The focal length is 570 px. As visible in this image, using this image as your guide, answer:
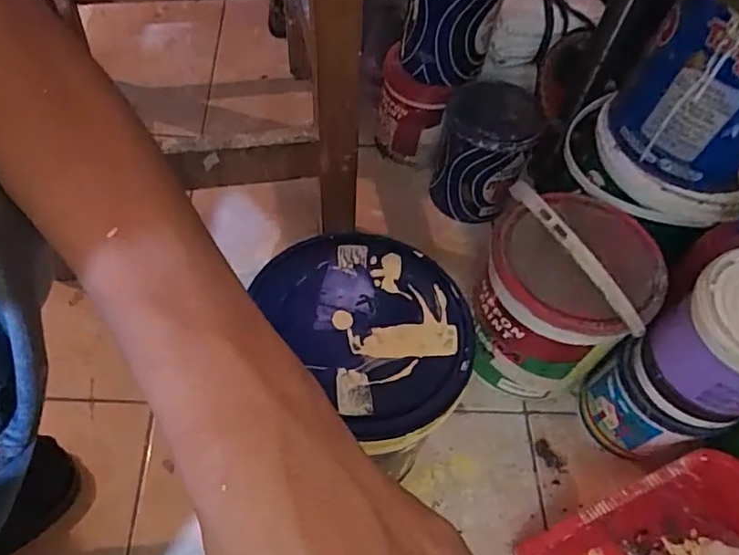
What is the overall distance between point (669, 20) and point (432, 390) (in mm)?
373

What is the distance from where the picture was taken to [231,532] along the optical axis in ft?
0.577

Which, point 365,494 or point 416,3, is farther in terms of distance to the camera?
point 416,3

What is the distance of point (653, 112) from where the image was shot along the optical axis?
1.715 feet

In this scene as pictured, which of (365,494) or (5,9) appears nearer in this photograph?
(365,494)

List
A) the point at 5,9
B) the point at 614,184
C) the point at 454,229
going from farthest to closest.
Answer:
the point at 454,229, the point at 614,184, the point at 5,9

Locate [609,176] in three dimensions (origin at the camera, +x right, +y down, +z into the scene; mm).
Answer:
(228, -94, 576)

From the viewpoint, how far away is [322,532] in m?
0.179

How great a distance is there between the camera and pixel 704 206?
0.545m

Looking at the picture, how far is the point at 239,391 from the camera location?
7.32 inches

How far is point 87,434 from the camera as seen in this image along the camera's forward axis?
1.819 feet

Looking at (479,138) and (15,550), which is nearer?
(15,550)

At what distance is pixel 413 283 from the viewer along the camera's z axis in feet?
1.495

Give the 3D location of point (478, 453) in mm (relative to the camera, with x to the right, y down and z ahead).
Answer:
(111, 182, 584)

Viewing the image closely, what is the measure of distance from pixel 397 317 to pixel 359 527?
0.258 m

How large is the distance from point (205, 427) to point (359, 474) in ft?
0.177

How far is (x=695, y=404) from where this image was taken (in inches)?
19.19

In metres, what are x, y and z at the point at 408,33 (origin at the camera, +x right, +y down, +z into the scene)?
(0.041, -0.267, 0.661)

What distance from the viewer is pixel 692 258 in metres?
0.533

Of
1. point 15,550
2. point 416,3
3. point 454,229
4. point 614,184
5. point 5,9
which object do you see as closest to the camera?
point 5,9

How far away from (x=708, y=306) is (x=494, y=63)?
45.2cm

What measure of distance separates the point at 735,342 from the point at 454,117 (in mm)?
384

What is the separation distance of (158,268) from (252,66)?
3.040 feet
